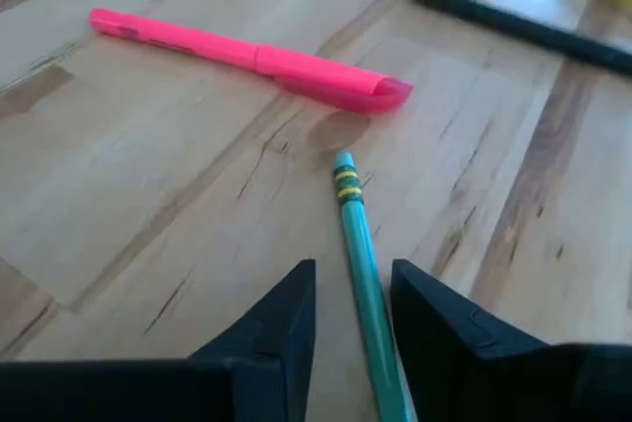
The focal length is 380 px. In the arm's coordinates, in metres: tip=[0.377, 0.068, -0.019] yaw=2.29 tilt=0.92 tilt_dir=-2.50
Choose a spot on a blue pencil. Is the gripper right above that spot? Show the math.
Blue pencil: at (366, 283)
Spot straight below the gripper: (351, 277)
Error right in the image ≈ 0.003 m
Error up in the image ≈ -0.004 m
Image right, in the arm's axes = (cos(yaw), sin(yaw)) = (cos(2.29), sin(2.29)) = (-0.659, 0.752)
Image up, in the arm's axes = (-sin(yaw), cos(yaw)) = (-0.752, -0.659)
Move = error right · image right + error up · image up = 0.003 · (-0.659, 0.752) + (-0.004) · (-0.752, -0.659) = (0.001, 0.005) m
Goal = tip + move = (0.377, 0.068) + (0.001, 0.005) = (0.378, 0.073) m
Length of the move = √(0.001² + 0.005²) = 0.005 m
Lined up (within 0.02 m)? 0.005 < 0.02, so yes
